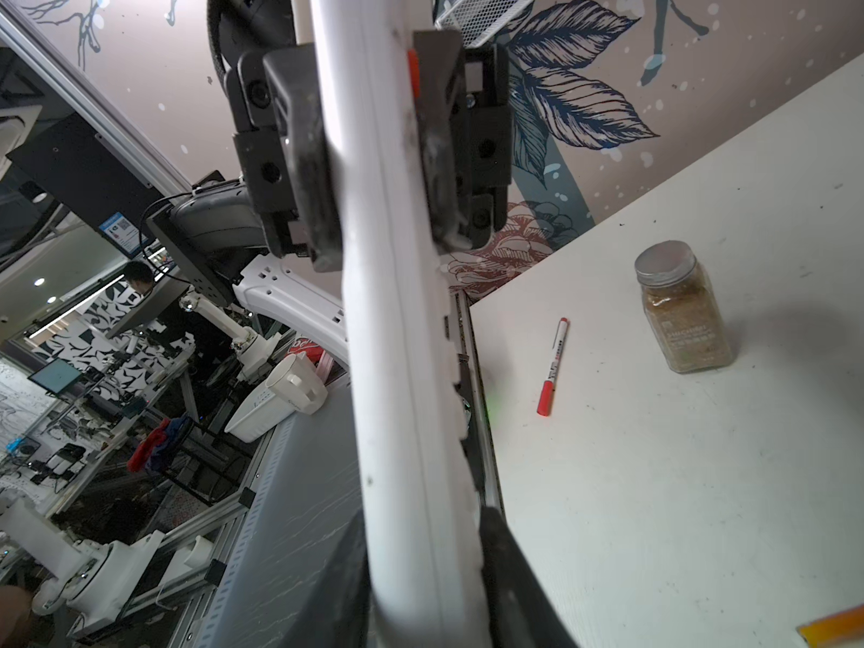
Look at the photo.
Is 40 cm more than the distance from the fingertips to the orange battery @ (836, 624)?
yes
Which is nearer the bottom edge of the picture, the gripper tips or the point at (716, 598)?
the point at (716, 598)
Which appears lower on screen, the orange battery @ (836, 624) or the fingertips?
the orange battery @ (836, 624)
